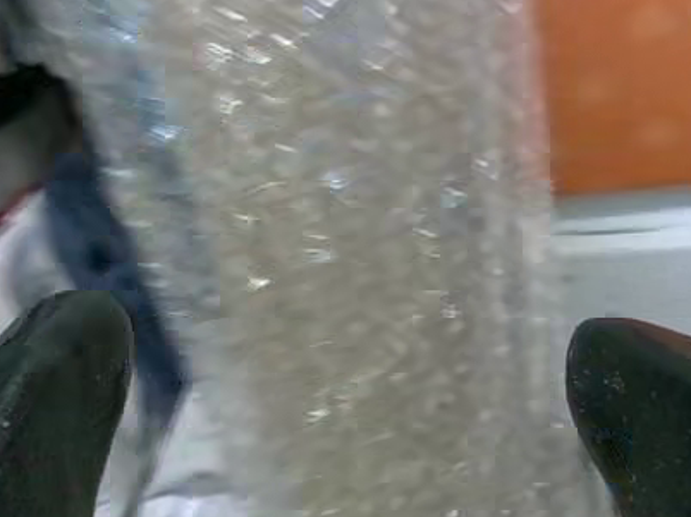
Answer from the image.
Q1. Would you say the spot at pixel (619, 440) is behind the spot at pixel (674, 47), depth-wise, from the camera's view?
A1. no

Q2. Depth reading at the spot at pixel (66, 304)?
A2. Looks like 9 centimeters.

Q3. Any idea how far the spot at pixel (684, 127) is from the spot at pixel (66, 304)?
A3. approx 39 centimeters

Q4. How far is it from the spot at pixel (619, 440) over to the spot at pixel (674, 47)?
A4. Roughly 35 centimeters.

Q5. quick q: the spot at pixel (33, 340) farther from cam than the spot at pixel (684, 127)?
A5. no

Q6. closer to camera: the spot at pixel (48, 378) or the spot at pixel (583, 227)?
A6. The spot at pixel (48, 378) is in front.

